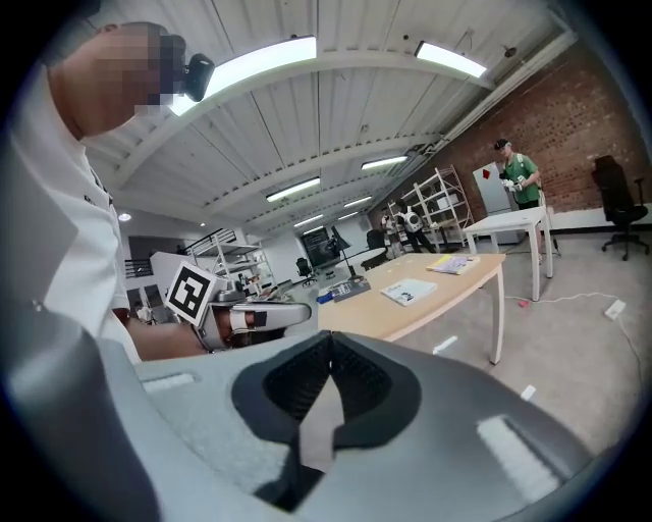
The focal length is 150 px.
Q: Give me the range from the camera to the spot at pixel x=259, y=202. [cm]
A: 363 cm, roughly.
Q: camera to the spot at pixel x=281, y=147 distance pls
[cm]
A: Looks like 205 cm.
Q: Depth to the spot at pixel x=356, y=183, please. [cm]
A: I'd estimate 466 cm.
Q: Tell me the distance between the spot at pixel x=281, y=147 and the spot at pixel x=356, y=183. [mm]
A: It comes to 3128 mm.
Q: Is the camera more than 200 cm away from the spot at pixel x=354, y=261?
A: yes
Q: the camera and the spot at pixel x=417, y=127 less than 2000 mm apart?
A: no
